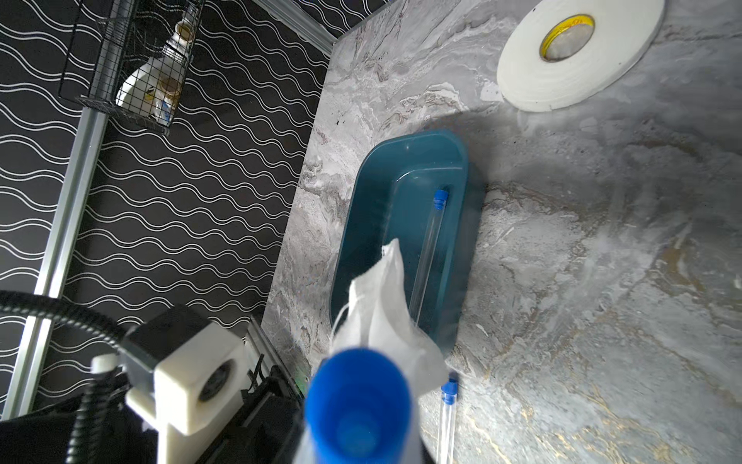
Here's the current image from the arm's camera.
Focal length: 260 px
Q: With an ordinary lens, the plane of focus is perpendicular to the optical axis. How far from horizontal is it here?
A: Roughly 49°
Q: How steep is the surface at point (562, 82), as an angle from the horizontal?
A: Roughly 5°
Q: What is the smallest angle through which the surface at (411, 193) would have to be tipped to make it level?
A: Roughly 1°
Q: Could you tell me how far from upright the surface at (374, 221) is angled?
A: Roughly 10°
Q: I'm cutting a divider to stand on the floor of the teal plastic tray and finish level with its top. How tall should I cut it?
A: Roughly 6 centimeters
